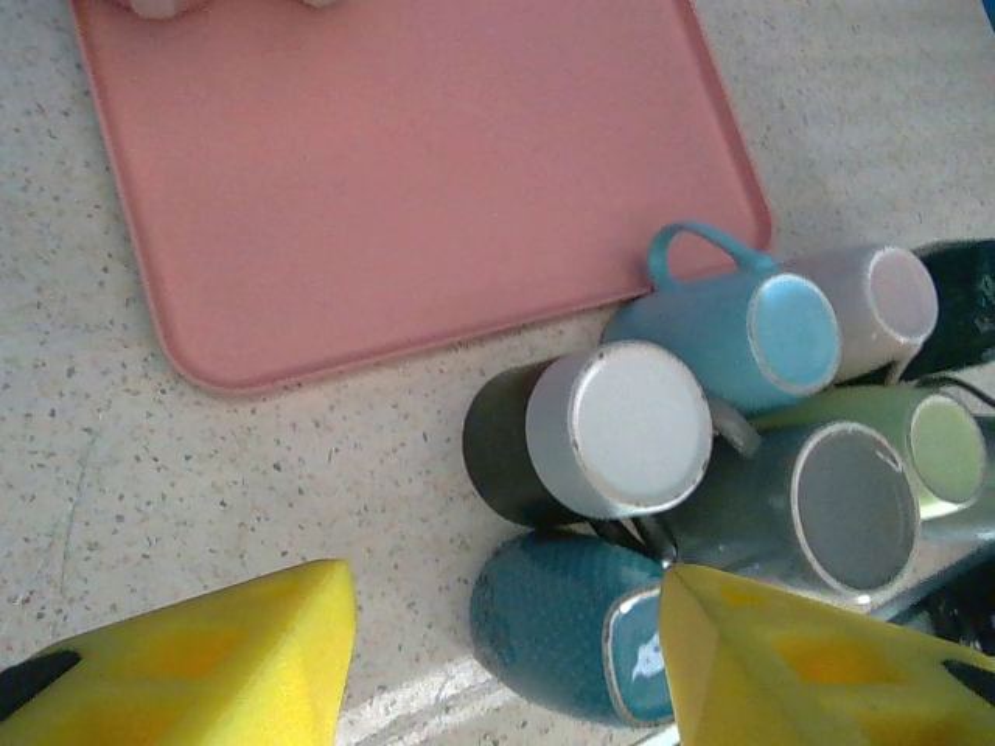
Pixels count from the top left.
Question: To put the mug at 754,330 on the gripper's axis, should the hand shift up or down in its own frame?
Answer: down

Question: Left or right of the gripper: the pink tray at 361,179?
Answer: left

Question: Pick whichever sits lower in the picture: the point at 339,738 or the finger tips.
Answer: the point at 339,738

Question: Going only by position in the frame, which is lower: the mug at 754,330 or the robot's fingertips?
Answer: the robot's fingertips

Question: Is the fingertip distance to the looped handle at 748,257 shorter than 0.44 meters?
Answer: yes

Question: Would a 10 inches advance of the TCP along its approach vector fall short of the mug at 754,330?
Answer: no

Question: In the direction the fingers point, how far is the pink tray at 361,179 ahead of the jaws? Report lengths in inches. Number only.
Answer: 10.5

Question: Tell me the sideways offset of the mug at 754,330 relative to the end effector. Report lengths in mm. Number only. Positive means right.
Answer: 108

